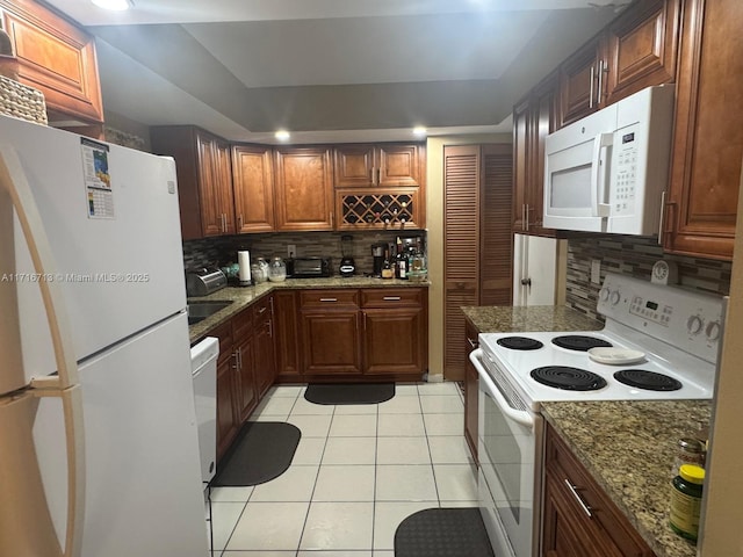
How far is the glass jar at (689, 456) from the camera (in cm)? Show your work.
Endpoints: (677, 440), (677, 473)
Actual size ~ 6.1 cm
Apparent size = 473 - 440 = 33 px
Focal length ~ 410 px
Distance = focal length * actual size / apparent size = 410 * 6.1 / 33 = 75.8 cm
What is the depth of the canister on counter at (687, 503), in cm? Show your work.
Endpoints: (689, 464), (682, 537)
Actual size ~ 12.4 cm
Apparent size = sqrt((689 - 682)**2 + (537 - 464)**2) = 73 px
Distance = focal length * actual size / apparent size = 410 * 12.4 / 73 = 69.6 cm
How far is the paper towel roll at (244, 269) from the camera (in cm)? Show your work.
Endpoints: (243, 250), (245, 285)
Actual size ~ 30.4 cm
Apparent size = sqrt((245 - 243)**2 + (285 - 250)**2) = 35 px
Distance = focal length * actual size / apparent size = 410 * 30.4 / 35 = 356.1 cm
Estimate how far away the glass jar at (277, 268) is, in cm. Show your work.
Endpoints: (277, 256), (277, 282)
Actual size ~ 23.5 cm
Apparent size = 282 - 256 = 26 px
Distance = focal length * actual size / apparent size = 410 * 23.5 / 26 = 370.6 cm
